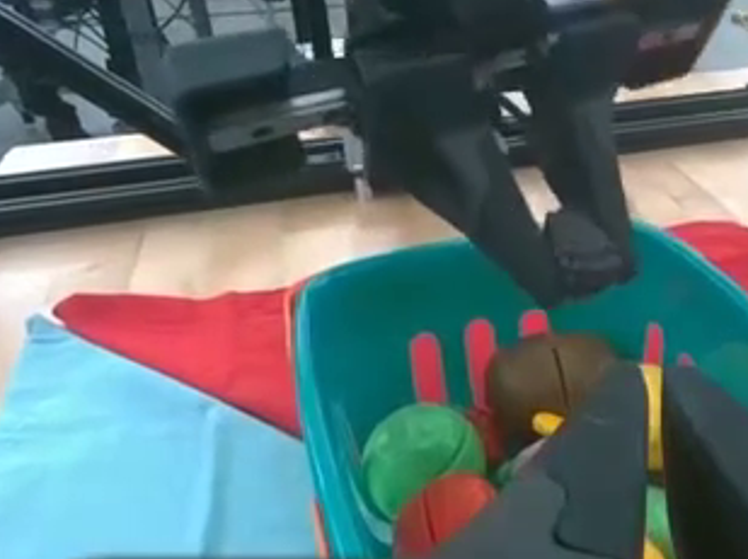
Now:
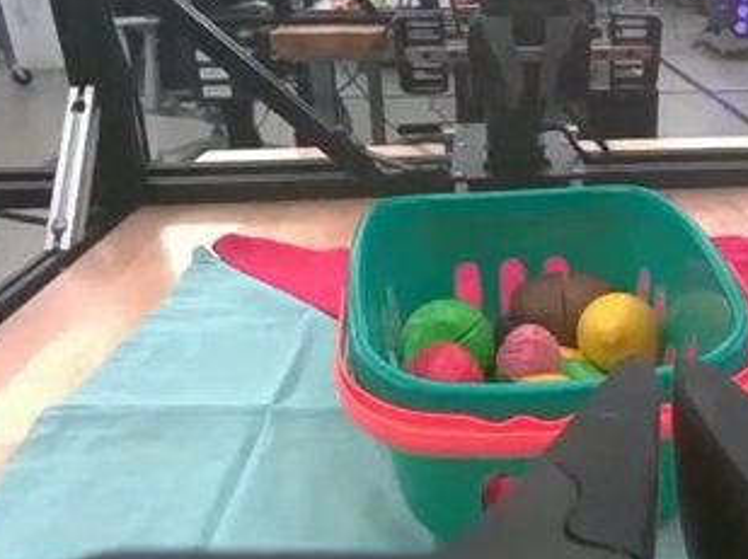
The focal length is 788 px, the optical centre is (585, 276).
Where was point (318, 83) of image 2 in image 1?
[132, 18]
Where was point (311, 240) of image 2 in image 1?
[186, 284]
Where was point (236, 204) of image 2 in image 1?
[66, 232]
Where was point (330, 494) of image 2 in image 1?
out of view
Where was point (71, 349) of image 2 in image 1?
out of view
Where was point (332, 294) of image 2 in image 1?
[241, 373]
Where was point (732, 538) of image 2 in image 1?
on the gripper
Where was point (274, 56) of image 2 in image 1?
out of view
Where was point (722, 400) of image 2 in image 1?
on the gripper
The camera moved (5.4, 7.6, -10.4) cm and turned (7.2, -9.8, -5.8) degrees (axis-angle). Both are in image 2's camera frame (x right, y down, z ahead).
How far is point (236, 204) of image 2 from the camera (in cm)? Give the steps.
Match in image 1: (66, 232)
Lens distortion: small
With the camera's turn undone = (66, 232) rotated by (-7.2, 9.8, 5.8) degrees = (244, 290)
Parallax in y = 290 - 204 = 86 px
Pixels from centre = 290 - 276 = 14 px
Depth = (focal length * move down - pixels from centre * move ahead) / parallax = (788 * 7.6 - 14 * (-10.4)) / 86 = (5988.8 - (-145.6)) / 86 = 6134.4 / 86 = 71.3 cm
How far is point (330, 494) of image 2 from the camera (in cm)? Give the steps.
Match in image 1: out of view, so can't triangulate
Depth by eye ~ 35.0 cm
